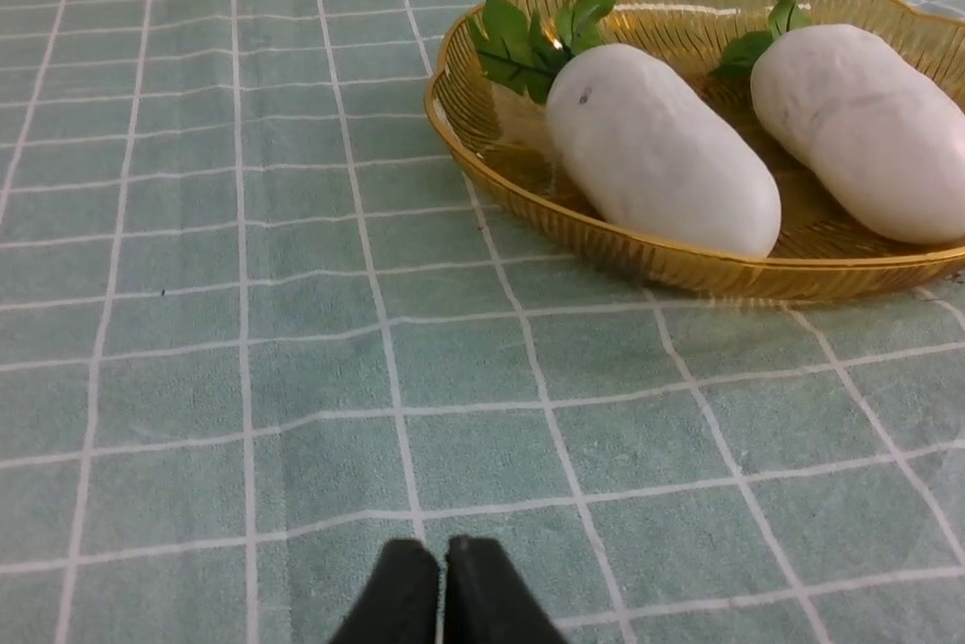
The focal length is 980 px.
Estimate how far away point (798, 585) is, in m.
0.256
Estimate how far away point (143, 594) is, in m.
0.254
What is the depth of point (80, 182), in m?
0.406
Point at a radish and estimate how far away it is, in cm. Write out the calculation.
Location: (667, 171)
Endpoints: (567, 172), (685, 83)
Apparent span = sqrt((685 - 567)**2 + (172 - 83)**2) = 148 px
Actual span ~ 5.2 cm
Depth = focal length * actual span / apparent span = 980 * 5.2 / 148 = 34.4 cm
